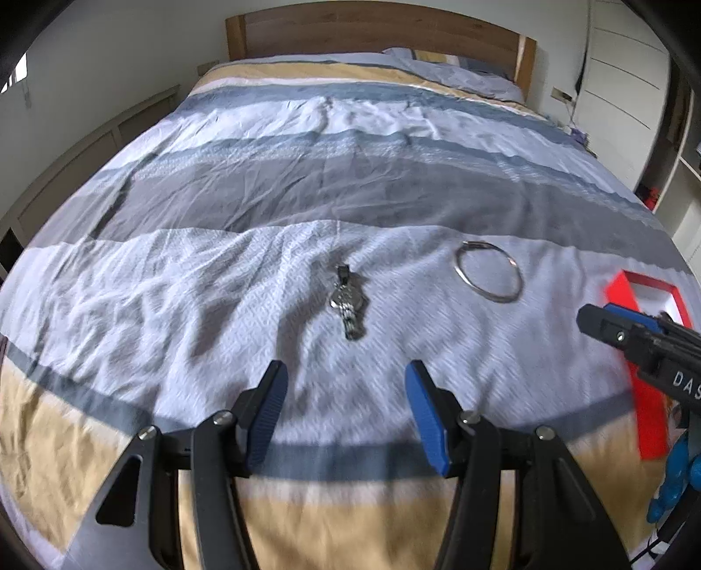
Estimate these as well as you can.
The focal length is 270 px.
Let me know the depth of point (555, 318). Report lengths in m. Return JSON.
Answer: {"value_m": 0.182}
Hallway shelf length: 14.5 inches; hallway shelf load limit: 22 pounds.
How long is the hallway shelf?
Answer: The hallway shelf is 14.5 inches long.
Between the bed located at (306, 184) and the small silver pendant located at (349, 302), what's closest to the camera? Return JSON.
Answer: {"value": "small silver pendant"}
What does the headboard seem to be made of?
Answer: The headboard seems to be made of wood.
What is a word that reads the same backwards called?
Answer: A word that reads the same backwards is called a palindrome.
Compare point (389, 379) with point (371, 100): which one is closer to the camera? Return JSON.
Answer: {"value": "point (389, 379)"}
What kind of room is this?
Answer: A bedroom.
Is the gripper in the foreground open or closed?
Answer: The gripper is open, with its two fingers apart.
